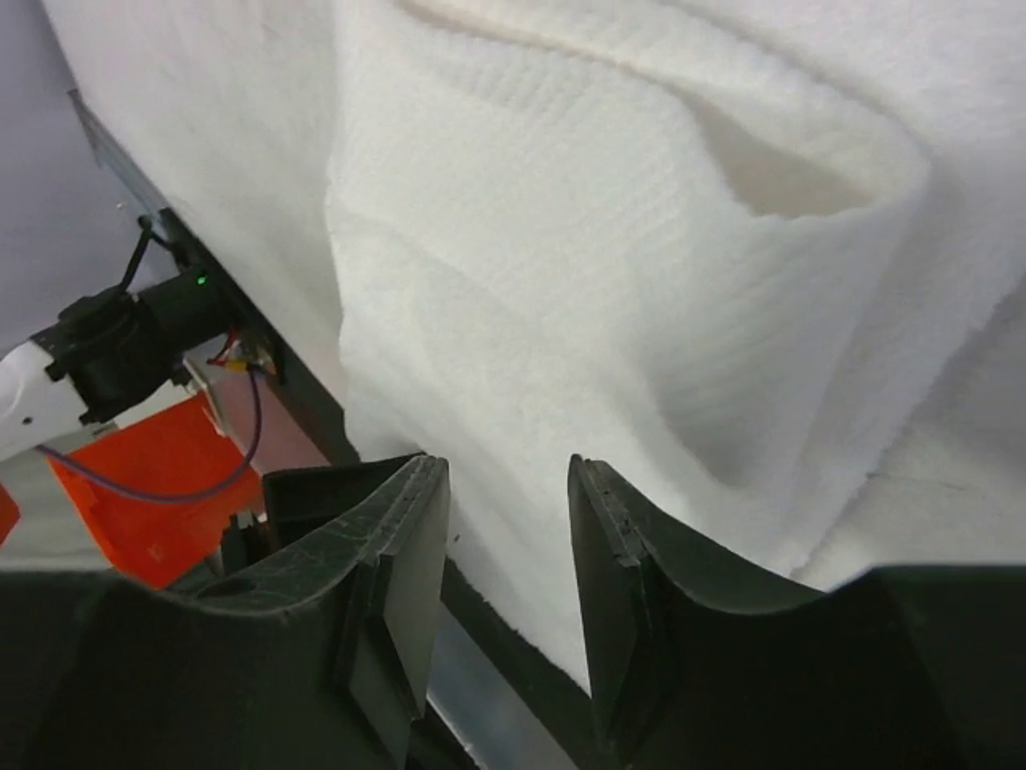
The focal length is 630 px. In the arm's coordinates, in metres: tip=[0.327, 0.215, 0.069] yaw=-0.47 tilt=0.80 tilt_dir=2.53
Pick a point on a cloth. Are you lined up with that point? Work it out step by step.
Cloth: at (749, 337)
Spot straight below the gripper: (660, 339)
Offset right in the image ≈ 0.025 m
Offset up in the image ≈ 0.015 m
Image right, in the arm's axes = (cos(yaw), sin(yaw)) = (cos(-0.47), sin(-0.47)) = (0.892, -0.453)
Image up, in the arm's axes = (-sin(yaw), cos(yaw)) = (0.453, 0.892)
Move = offset right × image right + offset up × image up = 0.025 × (0.892, -0.453) + 0.015 × (0.453, 0.892) = (0.029, 0.002) m
Goal = tip + move = (0.327, 0.215) + (0.029, 0.002) = (0.356, 0.217) m
Distance to move = √(0.029² + 0.002²) = 0.029 m
Lined up (within 0.02 m)? 0.029 ≥ 0.02, so no
